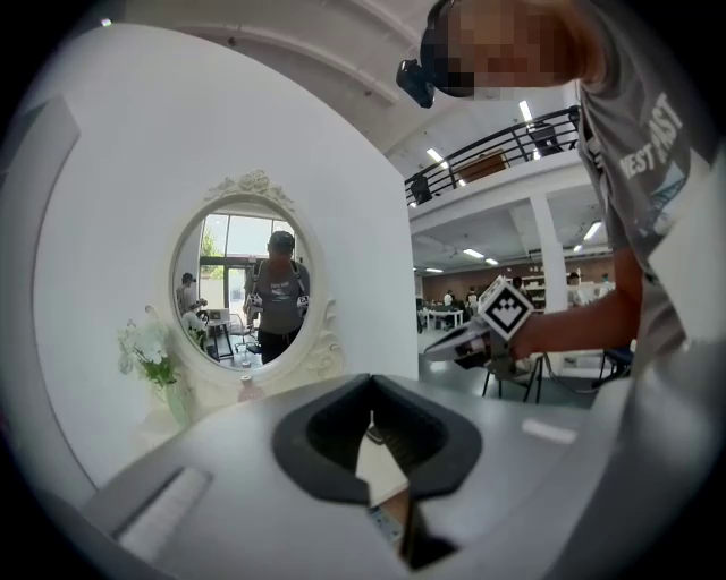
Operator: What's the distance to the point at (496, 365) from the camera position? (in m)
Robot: 0.24
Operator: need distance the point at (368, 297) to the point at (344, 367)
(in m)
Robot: 0.34
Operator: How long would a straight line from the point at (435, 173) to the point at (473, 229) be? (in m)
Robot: 1.51
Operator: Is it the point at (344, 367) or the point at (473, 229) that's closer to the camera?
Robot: point at (344, 367)
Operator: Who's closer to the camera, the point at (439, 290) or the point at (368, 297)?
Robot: point at (368, 297)
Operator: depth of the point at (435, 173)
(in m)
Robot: 3.12
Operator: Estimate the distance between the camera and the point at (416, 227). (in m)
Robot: 3.42
